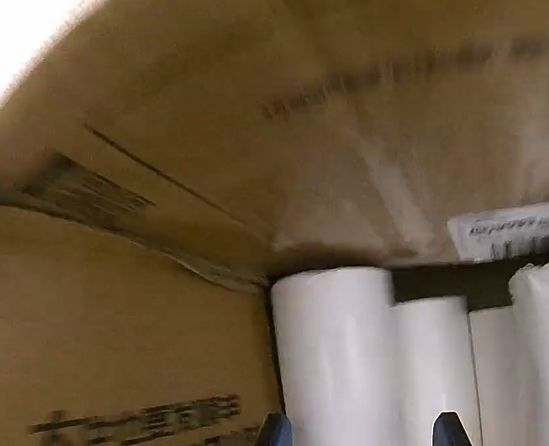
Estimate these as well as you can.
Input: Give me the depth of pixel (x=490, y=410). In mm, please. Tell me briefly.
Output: Pixel (x=490, y=410) is at a depth of 122 mm.
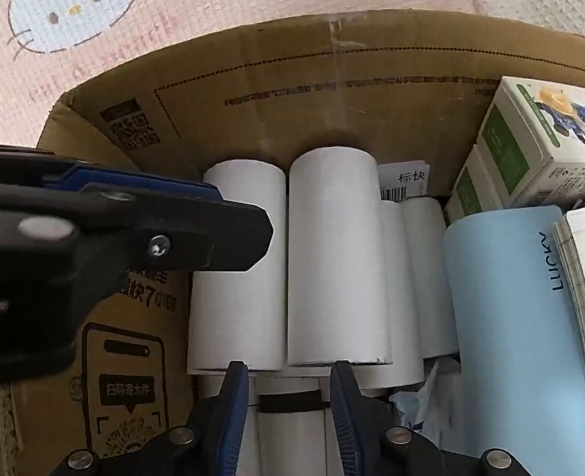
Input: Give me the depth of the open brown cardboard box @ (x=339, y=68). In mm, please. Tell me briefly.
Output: The open brown cardboard box @ (x=339, y=68) is at a depth of 136 mm.
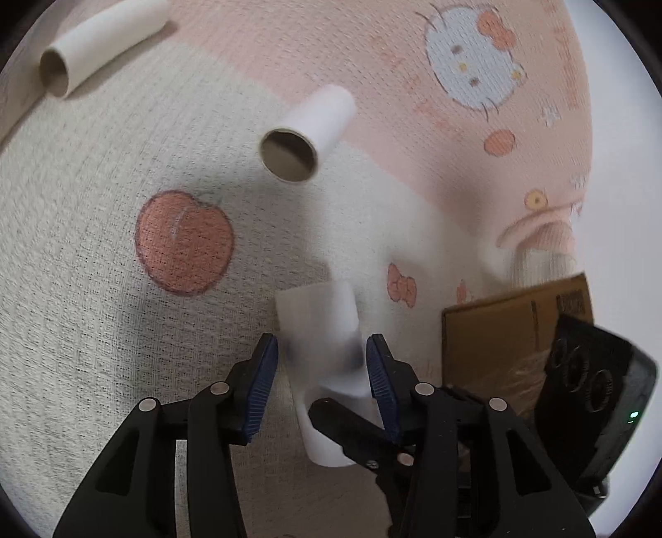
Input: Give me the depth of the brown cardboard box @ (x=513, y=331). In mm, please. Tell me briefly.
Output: The brown cardboard box @ (x=513, y=331) is at a depth of 216 mm.
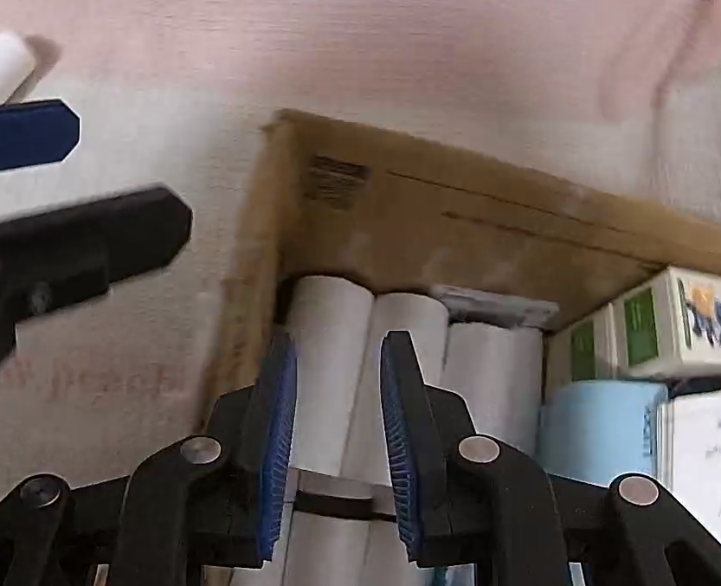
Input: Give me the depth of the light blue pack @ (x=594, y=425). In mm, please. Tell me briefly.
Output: The light blue pack @ (x=594, y=425) is at a depth of 254 mm.
